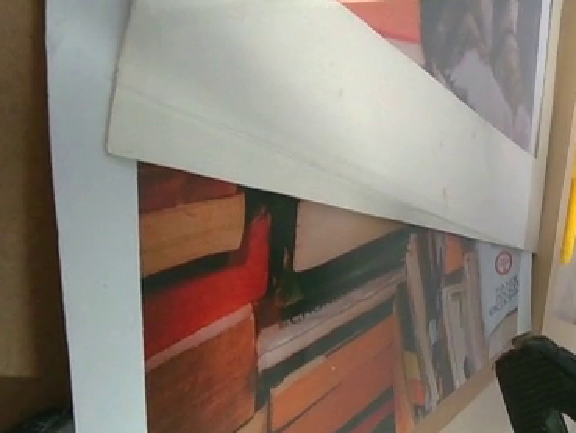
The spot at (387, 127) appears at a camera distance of 18 centimetres.
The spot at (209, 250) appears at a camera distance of 12 centimetres.
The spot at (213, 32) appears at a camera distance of 11 centimetres.
